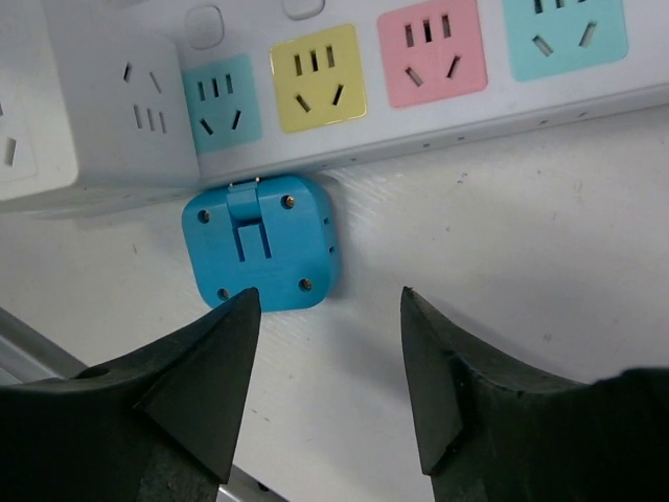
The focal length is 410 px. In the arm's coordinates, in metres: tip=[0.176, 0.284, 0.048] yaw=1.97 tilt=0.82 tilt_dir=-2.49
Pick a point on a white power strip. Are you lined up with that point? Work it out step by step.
White power strip: pixel (630, 81)
Where the gripper would land if it went straight down: (355, 282)
Error right in the image ≈ 0.097 m
Error up in the image ≈ 0.073 m
Image right, in the arm's axes = (cos(yaw), sin(yaw)) = (cos(1.97), sin(1.97)) = (-0.389, 0.921)
Image up, in the arm's axes = (-sin(yaw), cos(yaw)) = (-0.921, -0.389)
Move = error right * image right + error up * image up = 0.097 * (-0.389, 0.921) + 0.073 * (-0.921, -0.389) = (-0.105, 0.061) m
Target = tip + move = (0.176, 0.284) + (-0.105, 0.061) = (0.071, 0.345) m
Distance to move = sqrt((-0.105)^2 + 0.061^2) = 0.121 m
Lined up (within 0.02 m)? 0.121 >= 0.02, so no
